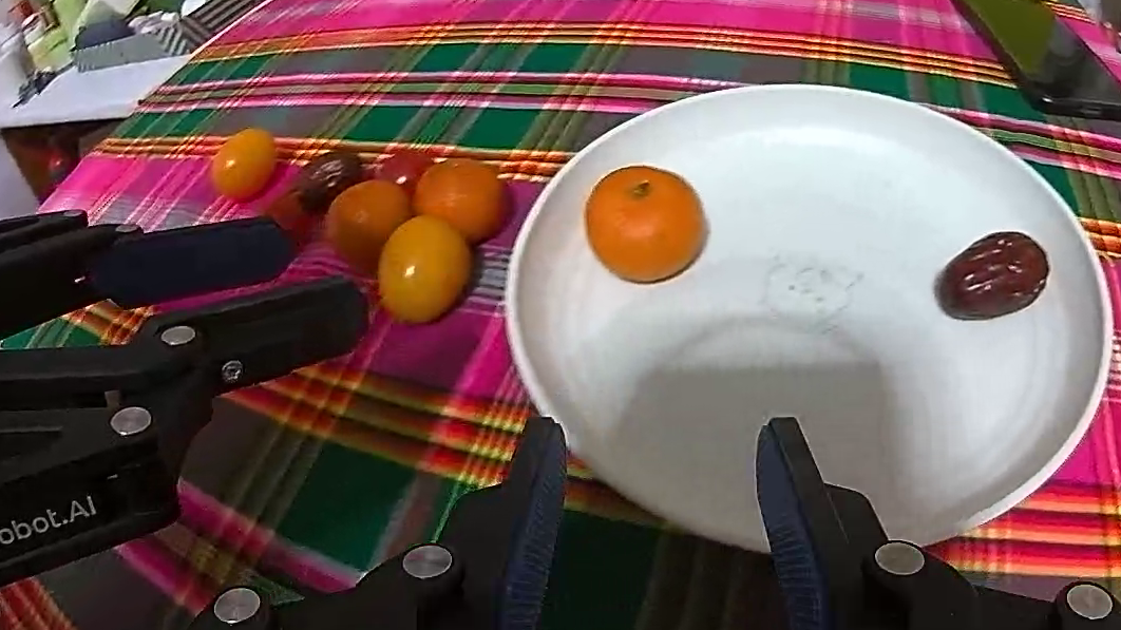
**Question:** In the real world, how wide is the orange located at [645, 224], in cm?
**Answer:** 3.8 centimetres

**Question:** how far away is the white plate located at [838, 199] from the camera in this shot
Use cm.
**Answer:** 24.4 centimetres

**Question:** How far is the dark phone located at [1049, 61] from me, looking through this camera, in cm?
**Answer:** 31.5 centimetres

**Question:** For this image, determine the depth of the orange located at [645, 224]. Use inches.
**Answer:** 8.1 inches

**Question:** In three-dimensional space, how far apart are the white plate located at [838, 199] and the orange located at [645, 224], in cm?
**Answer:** 8.4 centimetres

